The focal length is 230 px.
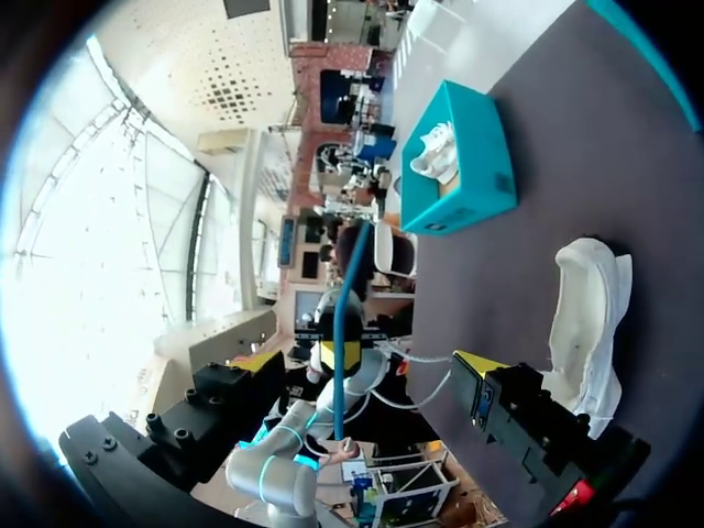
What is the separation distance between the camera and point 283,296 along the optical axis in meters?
6.845

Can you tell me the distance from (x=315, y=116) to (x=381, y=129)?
2.654 meters

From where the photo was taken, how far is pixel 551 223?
29.2cm

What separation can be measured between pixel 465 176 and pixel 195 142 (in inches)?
334.57

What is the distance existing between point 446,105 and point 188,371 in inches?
271.07

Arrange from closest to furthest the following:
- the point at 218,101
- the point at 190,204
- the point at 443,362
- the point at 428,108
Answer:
1. the point at 428,108
2. the point at 443,362
3. the point at 218,101
4. the point at 190,204

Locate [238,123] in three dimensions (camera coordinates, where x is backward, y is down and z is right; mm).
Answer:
(-5099, -4395, -3906)

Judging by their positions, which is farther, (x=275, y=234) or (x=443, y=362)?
(x=275, y=234)

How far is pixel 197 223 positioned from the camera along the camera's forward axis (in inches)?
231.84

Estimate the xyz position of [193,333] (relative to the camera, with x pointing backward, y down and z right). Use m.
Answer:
(-4.967, 1.789, -4.938)

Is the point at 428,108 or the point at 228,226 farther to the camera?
the point at 228,226

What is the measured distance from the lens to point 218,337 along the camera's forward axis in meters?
5.358

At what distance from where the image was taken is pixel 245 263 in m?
6.673

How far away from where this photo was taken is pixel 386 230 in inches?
73.29

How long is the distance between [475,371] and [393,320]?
2383mm

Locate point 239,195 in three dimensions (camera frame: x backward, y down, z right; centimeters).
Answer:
(-604.1, -230.0, -395.8)

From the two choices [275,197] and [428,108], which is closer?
[428,108]

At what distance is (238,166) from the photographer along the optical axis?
575.3 cm

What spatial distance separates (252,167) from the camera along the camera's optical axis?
5.835 meters

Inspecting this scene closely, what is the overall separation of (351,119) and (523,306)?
6.794 metres

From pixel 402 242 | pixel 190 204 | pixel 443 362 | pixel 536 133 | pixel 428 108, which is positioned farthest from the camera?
pixel 190 204

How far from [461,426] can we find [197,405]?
63.6cm

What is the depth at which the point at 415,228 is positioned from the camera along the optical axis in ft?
2.157
